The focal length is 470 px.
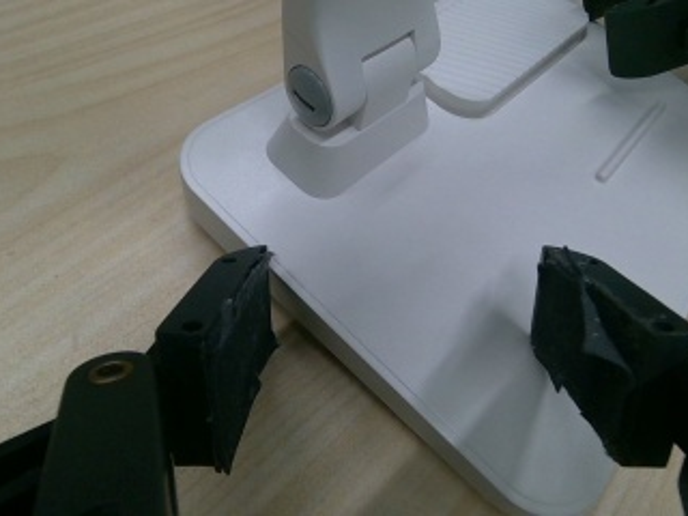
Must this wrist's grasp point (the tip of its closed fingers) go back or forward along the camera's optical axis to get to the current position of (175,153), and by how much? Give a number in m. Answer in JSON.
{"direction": "forward", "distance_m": 0.024}

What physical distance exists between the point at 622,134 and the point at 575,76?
2.8cm

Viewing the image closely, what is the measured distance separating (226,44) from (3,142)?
76 millimetres

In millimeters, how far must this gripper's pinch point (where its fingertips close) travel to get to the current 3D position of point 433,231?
18

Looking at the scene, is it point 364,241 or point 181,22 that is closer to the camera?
point 364,241

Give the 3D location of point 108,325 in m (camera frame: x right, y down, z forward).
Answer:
(-0.054, 0.015, 0.109)

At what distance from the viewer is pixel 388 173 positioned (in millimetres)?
127

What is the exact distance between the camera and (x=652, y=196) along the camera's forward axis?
138 millimetres

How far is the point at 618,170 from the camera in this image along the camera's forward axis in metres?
0.14

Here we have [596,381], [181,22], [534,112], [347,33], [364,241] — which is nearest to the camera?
[596,381]

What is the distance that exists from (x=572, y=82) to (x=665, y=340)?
0.418 ft

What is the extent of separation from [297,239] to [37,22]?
0.407 feet

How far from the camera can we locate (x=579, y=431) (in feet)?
0.32

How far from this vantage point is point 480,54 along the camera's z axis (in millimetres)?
151

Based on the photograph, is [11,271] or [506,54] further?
[506,54]

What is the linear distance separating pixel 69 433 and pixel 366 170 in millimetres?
91

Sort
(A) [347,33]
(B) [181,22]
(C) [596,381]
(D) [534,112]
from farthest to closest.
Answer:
(B) [181,22] → (D) [534,112] → (A) [347,33] → (C) [596,381]

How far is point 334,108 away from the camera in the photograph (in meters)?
0.10

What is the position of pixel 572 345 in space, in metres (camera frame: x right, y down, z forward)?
(0.040, 0.015, 0.079)

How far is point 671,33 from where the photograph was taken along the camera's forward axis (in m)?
0.14

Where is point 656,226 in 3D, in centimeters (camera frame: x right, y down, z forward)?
(8.7, -0.9, 12.5)

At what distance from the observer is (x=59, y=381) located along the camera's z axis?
0.10 m

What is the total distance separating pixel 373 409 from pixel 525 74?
11.7cm

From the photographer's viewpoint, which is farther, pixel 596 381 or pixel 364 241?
pixel 364 241

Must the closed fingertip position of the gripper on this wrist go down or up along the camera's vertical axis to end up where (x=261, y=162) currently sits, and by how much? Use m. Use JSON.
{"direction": "up", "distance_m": 0.033}

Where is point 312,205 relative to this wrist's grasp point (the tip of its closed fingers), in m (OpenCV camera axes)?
(-0.023, -0.021, 0.006)

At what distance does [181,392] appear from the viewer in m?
0.07
